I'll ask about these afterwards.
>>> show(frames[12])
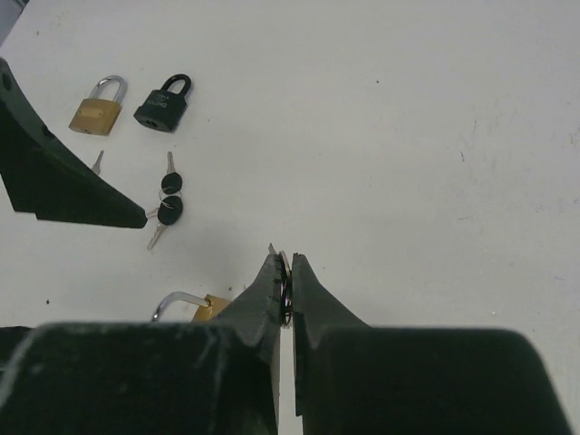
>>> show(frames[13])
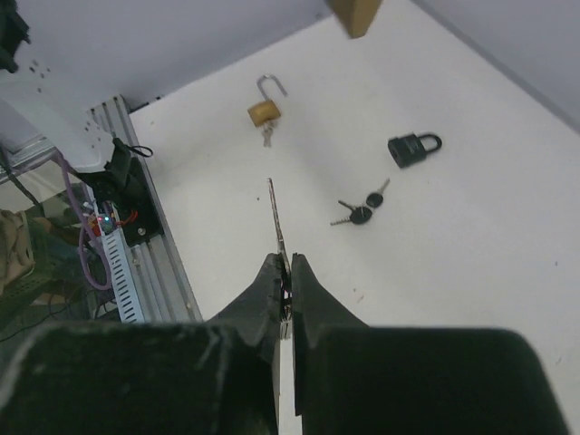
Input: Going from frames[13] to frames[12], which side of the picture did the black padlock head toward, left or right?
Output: left
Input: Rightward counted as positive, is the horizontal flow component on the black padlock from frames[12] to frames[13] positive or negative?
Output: positive
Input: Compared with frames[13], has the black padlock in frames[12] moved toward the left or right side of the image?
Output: left
